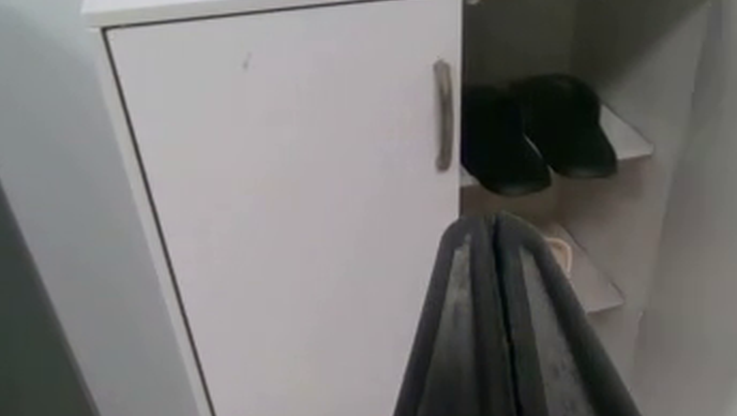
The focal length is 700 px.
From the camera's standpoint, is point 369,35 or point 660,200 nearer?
point 369,35

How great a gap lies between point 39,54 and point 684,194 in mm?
617

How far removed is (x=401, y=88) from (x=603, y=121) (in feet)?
1.05

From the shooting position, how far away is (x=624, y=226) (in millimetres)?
771

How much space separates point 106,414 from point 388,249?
56.5 centimetres

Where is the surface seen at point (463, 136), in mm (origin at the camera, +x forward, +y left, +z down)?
(696, -91, -68)

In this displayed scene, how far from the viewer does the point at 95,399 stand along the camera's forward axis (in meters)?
0.94

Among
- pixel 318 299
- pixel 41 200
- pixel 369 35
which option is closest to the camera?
pixel 369 35

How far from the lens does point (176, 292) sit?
0.57m

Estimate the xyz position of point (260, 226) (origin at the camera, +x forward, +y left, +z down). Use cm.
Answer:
(55.6, 8.2, 1.5)

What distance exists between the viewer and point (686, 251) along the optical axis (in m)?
0.66

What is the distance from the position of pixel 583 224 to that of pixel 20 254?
0.63 m

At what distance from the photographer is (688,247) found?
65.3 cm

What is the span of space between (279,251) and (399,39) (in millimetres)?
188

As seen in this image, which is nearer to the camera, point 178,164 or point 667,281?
point 178,164

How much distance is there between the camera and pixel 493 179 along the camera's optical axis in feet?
2.08

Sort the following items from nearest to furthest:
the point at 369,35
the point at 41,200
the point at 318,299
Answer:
the point at 369,35 < the point at 318,299 < the point at 41,200

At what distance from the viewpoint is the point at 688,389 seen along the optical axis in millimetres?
688

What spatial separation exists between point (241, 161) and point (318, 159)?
5.5 centimetres

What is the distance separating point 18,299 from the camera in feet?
2.45

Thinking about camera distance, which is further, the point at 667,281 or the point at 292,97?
the point at 667,281

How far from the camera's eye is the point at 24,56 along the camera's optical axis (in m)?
0.72

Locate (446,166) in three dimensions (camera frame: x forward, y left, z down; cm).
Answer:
(56.1, -6.0, -3.2)
